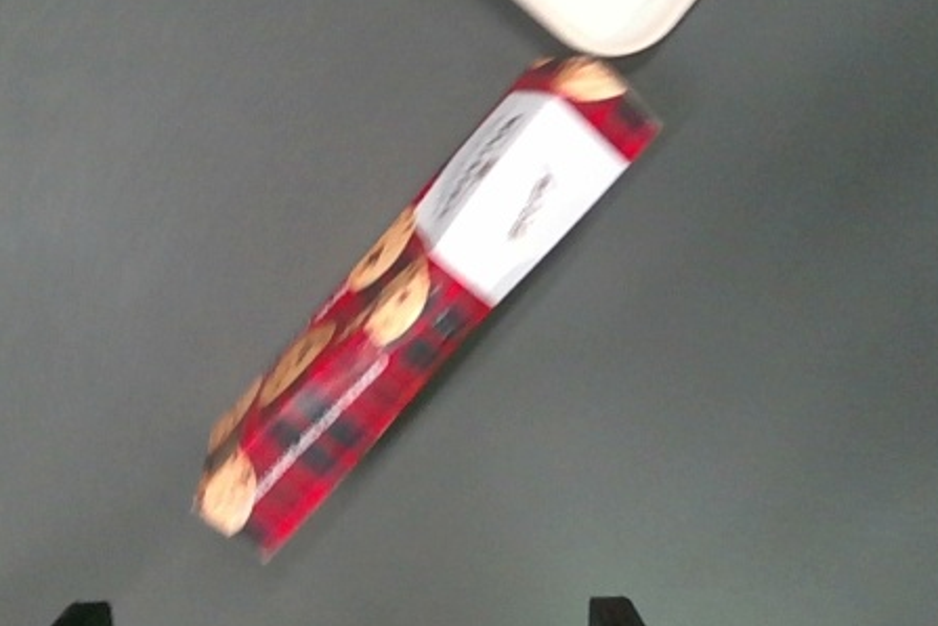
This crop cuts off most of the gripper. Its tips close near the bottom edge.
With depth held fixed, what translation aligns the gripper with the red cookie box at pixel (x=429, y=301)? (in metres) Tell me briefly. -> Move 0.022 m to the right and 0.042 m up.
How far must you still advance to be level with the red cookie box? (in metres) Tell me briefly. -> Roughly 0.161 m.
